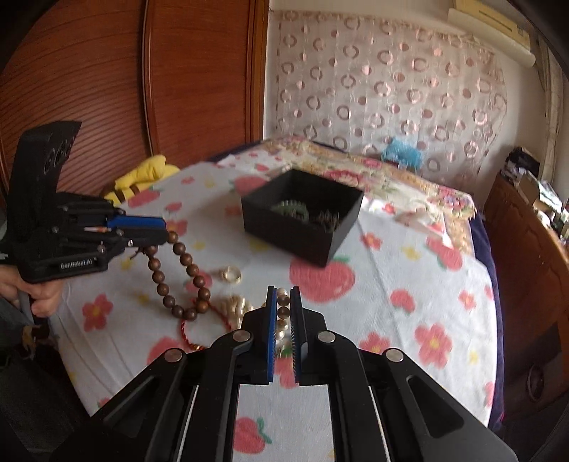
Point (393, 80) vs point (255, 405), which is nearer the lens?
point (255, 405)
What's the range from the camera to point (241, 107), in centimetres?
117.8 cm
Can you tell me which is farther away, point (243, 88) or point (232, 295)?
point (243, 88)
